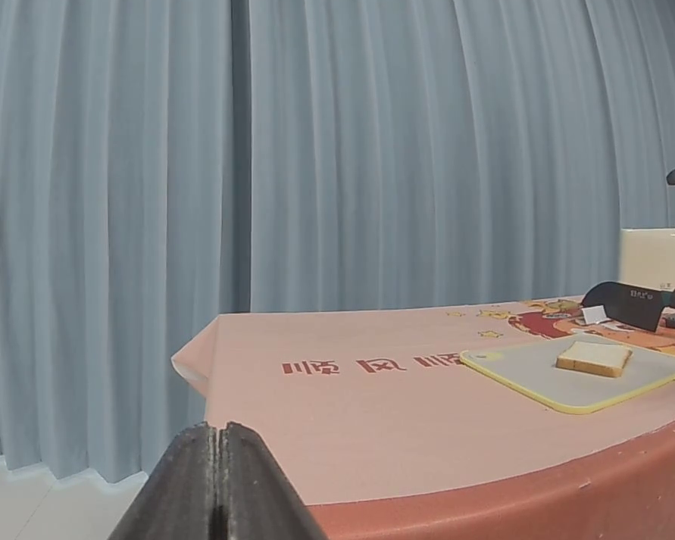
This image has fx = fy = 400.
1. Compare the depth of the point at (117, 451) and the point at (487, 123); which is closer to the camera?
point at (117, 451)
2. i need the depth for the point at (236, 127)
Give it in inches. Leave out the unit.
46.2
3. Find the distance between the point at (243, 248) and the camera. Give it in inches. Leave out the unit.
47.2
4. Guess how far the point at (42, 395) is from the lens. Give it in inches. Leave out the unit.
42.3
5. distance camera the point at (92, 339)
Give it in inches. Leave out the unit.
43.6
